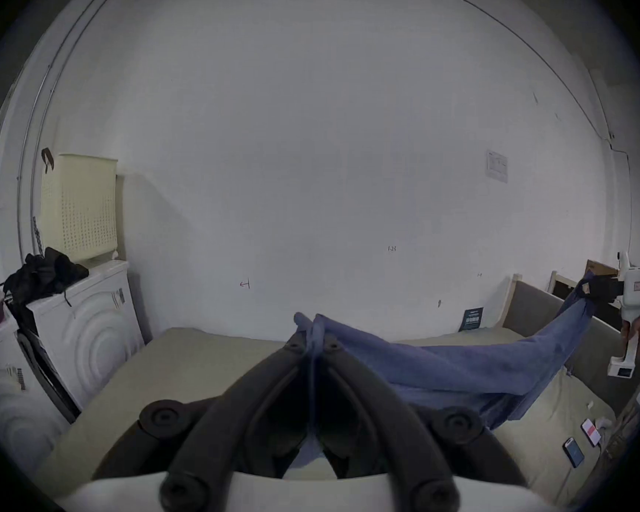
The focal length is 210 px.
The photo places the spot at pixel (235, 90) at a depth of 682 millimeters.
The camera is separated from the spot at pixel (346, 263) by 906 millimeters.
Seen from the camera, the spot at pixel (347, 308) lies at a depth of 956 millimeters.
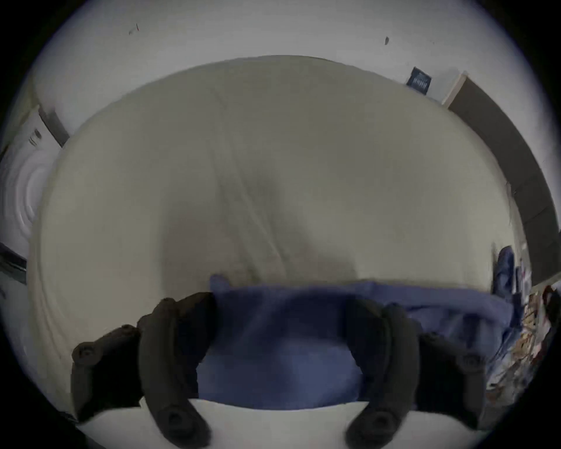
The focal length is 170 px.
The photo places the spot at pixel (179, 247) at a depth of 108 millimeters.
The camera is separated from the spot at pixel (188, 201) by 118 millimeters.
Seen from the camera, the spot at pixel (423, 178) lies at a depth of 148 millimeters.
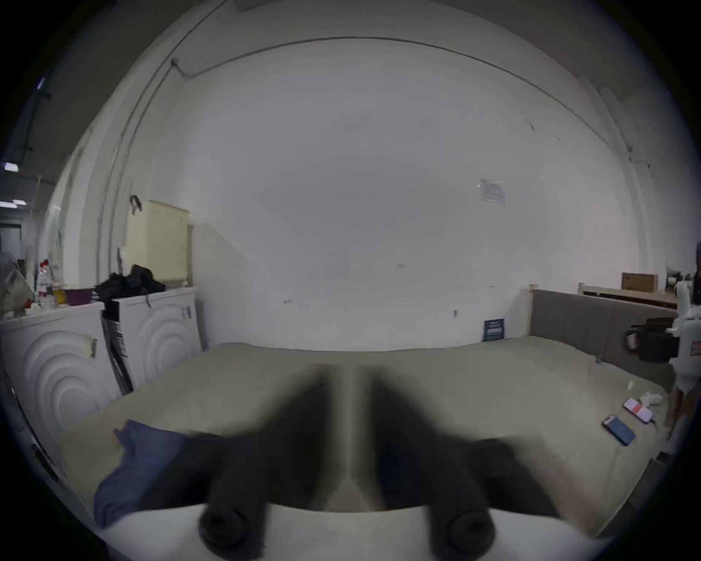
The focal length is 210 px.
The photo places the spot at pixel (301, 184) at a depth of 1112 millimeters.
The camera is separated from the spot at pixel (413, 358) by 975 millimeters.
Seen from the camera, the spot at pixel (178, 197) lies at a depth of 1120 millimeters.
